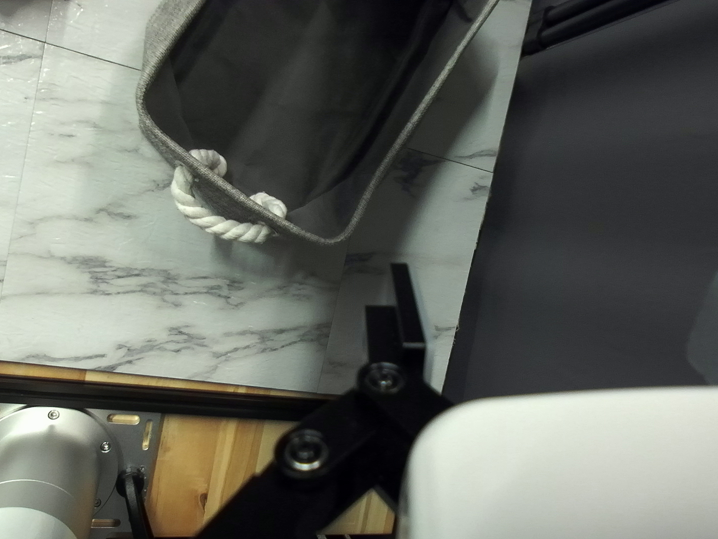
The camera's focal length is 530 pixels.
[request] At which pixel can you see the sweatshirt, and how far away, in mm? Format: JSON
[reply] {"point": null, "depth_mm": null}
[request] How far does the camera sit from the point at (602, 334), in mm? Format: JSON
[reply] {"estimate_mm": 488}
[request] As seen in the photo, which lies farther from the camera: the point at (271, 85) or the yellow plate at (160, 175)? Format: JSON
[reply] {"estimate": null}
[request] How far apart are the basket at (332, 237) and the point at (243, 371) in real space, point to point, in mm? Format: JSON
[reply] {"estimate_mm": 188}
